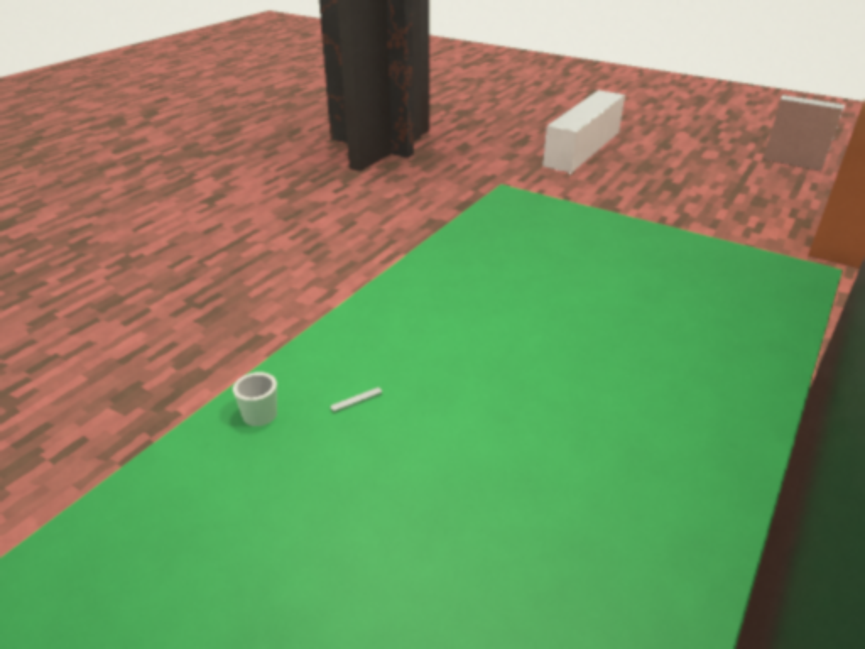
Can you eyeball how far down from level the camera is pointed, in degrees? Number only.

35

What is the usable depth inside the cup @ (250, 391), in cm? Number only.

4.3

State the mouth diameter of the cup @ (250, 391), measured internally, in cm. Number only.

4.3

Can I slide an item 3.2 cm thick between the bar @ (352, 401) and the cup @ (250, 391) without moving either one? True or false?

true

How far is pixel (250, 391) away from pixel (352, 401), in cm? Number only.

12.7

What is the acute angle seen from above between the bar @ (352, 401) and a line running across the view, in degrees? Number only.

32

